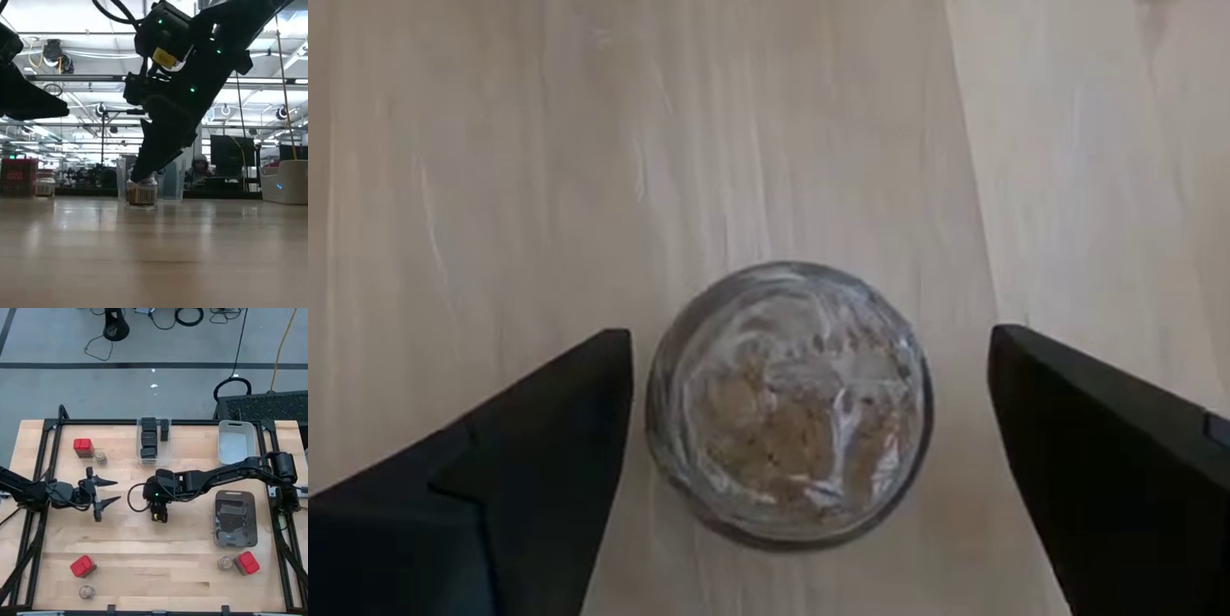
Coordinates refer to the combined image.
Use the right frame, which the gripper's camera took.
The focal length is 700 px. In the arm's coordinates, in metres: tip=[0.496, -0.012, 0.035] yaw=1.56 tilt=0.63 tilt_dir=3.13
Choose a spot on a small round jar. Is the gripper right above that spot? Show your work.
Small round jar: at (786, 402)
Where the gripper would land: (814, 352)
Gap right in the picture ≈ -0.006 m
Gap up in the picture ≈ -0.008 m
Picture right, in the arm's axes = (cos(yaw), sin(yaw)) = (cos(1.56), sin(1.56)) = (0.011, 1.000)
Picture up, in the arm's axes = (-sin(yaw), cos(yaw)) = (-1.000, 0.011)
Move = gap right · picture right + gap up · picture up = -0.006 · (0.011, 1.000) + (-0.008) · (-1.000, 0.011) = (0.008, -0.006) m
Target = tip + move = (0.496, -0.012) + (0.008, -0.006) = (0.504, -0.018) m
Length of the move = √(0.008² + (-0.006)²) = 0.010 m
Lined up (within 0.02 m)? 0.010 < 0.02, so yes
